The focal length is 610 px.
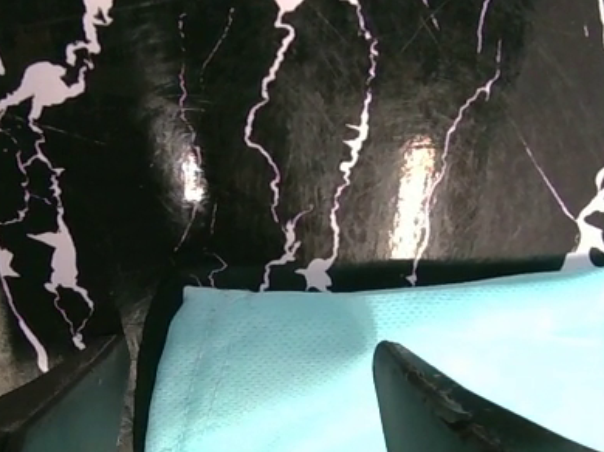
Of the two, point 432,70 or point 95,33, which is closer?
point 95,33

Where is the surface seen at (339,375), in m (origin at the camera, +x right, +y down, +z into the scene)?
(0.010, 0.041, 0.165)

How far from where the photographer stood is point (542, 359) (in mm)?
199

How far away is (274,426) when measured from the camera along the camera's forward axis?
0.165m

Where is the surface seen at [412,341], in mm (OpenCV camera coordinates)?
(31, 33, 171)

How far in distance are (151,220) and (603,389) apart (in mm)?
169

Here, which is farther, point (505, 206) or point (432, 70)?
point (505, 206)

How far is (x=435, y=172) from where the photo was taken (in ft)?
0.538

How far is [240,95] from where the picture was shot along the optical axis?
0.140 m

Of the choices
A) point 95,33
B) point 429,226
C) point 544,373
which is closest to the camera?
point 95,33

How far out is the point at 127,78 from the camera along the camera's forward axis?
0.428 feet

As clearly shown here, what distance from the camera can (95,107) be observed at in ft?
0.427

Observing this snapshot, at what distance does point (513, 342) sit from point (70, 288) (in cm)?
13.2

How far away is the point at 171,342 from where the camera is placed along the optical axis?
0.147 metres

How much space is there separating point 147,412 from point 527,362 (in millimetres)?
121

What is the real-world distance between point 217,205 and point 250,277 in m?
0.022

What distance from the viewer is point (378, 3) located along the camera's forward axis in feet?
0.473

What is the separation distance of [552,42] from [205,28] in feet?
0.297

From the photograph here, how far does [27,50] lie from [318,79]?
0.064m

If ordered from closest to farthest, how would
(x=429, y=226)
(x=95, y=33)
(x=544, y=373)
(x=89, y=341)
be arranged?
1. (x=95, y=33)
2. (x=89, y=341)
3. (x=429, y=226)
4. (x=544, y=373)

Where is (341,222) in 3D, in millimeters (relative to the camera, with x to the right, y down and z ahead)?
(10, -1, 159)

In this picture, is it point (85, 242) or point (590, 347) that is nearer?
point (85, 242)

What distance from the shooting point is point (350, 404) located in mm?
173
